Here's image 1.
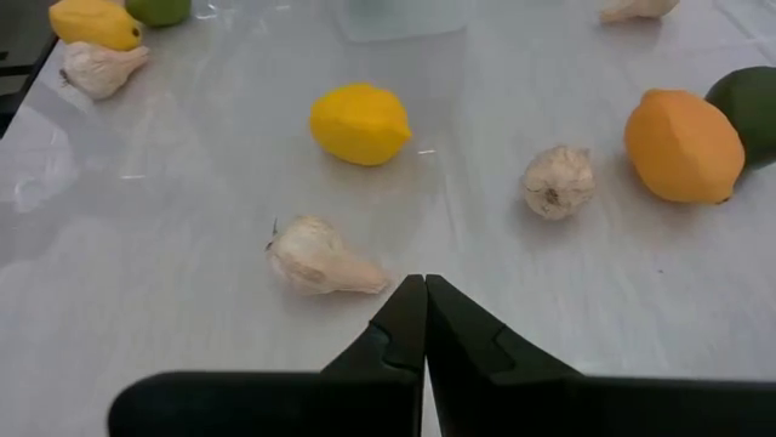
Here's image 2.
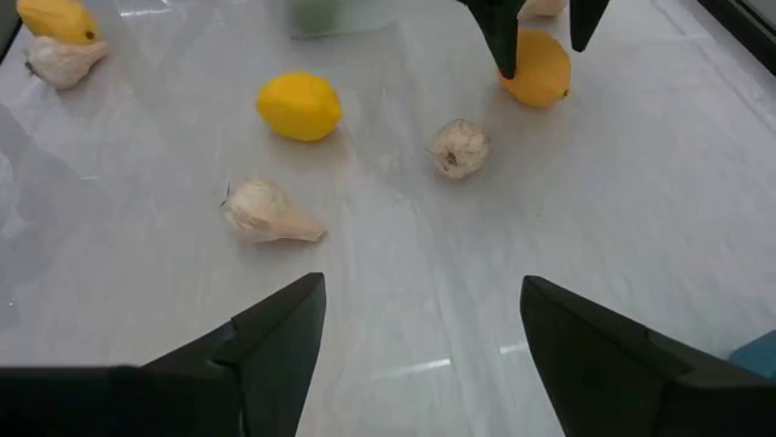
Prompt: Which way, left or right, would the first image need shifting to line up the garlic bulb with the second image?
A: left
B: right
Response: B: right

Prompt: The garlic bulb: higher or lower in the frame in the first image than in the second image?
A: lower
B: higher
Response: B: higher

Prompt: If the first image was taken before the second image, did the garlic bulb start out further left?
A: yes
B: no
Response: A: yes

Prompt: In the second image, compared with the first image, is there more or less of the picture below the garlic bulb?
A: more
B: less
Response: B: less

